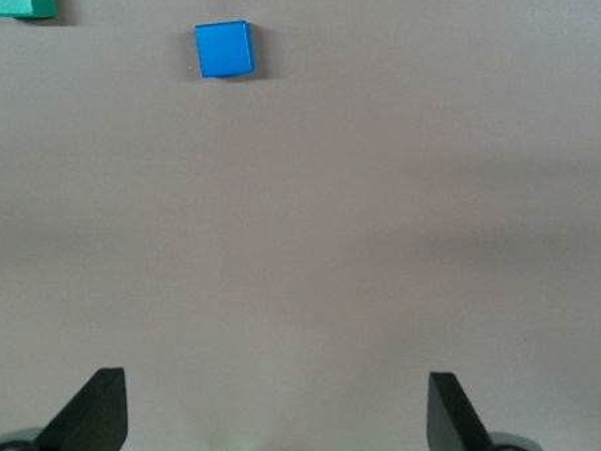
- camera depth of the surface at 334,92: 54.7 cm
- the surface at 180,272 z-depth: 62.0 cm
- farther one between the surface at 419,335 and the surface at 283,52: the surface at 419,335
